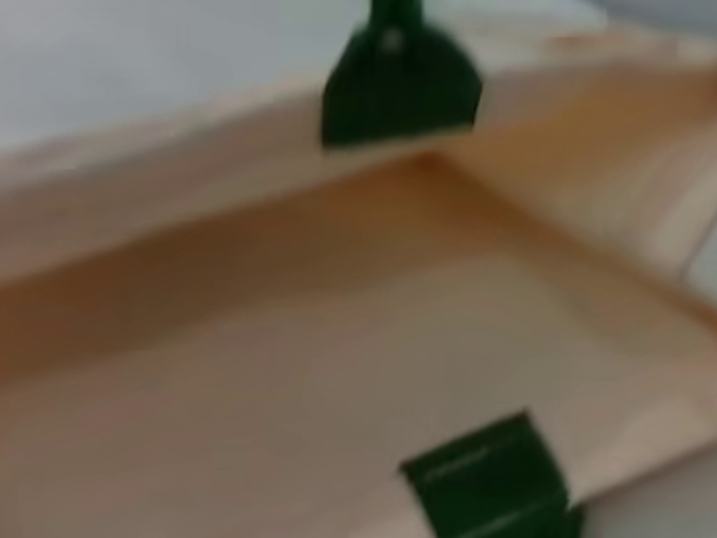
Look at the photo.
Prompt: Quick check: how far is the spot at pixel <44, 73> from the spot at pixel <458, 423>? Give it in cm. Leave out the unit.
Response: 31.7

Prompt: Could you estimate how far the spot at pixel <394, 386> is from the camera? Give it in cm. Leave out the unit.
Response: 39.3

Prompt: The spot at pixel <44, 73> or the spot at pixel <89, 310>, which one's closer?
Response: spot at pixel <89, 310>

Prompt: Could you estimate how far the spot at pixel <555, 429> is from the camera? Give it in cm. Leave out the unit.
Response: 36.8

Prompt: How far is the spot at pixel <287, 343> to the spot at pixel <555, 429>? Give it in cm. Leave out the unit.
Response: 9.7

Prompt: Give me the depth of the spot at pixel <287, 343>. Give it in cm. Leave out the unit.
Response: 41.6

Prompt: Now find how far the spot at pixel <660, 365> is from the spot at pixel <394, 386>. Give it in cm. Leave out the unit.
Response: 8.1

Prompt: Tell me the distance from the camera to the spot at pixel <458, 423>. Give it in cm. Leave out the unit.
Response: 37.6

